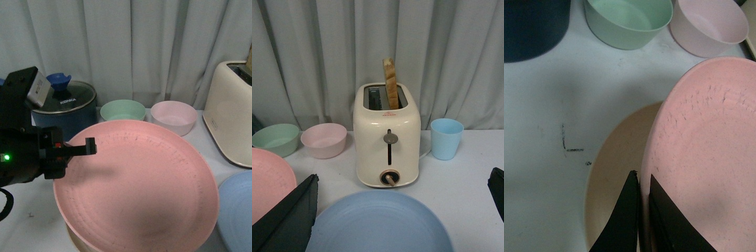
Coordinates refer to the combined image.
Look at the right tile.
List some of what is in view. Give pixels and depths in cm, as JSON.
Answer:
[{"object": "beige plate", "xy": [611, 174], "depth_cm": 18.9}, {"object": "counter", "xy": [512, 131], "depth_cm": 19.3}]

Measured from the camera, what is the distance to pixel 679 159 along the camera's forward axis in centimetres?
13.6

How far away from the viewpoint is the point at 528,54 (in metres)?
0.22

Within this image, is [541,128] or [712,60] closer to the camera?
[712,60]

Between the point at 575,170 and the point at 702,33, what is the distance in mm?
241

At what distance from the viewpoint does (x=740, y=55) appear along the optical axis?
37.4 centimetres

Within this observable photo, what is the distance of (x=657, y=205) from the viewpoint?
0.08m

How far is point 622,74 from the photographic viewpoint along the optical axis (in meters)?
0.27

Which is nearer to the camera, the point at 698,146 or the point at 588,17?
the point at 698,146

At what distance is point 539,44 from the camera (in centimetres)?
22.0

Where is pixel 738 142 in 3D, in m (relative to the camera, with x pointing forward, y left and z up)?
(0.168, -0.084, -0.013)

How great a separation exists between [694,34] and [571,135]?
21.9 cm

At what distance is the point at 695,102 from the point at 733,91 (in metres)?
0.04

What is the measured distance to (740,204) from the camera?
0.489 ft

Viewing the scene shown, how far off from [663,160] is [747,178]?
0.253ft

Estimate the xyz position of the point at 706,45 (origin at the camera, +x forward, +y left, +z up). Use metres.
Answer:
(0.303, -0.108, 0.114)

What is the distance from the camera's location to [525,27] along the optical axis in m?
0.19

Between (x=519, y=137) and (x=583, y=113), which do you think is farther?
(x=583, y=113)
